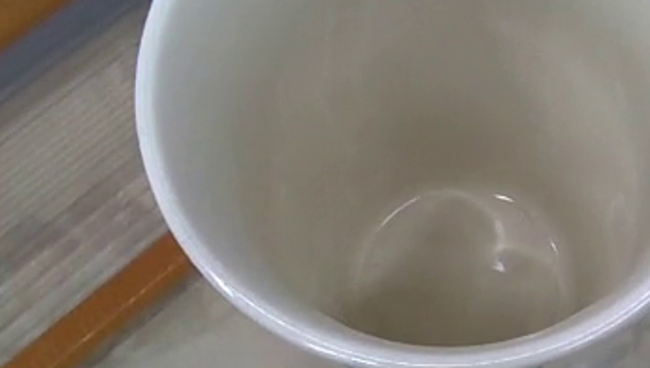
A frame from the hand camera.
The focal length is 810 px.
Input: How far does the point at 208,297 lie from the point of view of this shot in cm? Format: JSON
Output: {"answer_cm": 40.2}
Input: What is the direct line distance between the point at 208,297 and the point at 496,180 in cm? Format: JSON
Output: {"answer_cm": 23.3}
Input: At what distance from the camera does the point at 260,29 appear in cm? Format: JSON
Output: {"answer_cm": 14.7}
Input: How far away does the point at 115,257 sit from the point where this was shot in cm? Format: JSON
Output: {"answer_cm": 42.0}
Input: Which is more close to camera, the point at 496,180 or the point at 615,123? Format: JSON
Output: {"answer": "point at 615,123"}
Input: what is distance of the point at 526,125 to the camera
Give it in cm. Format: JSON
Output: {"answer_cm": 17.9}
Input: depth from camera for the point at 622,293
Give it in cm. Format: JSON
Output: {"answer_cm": 10.5}
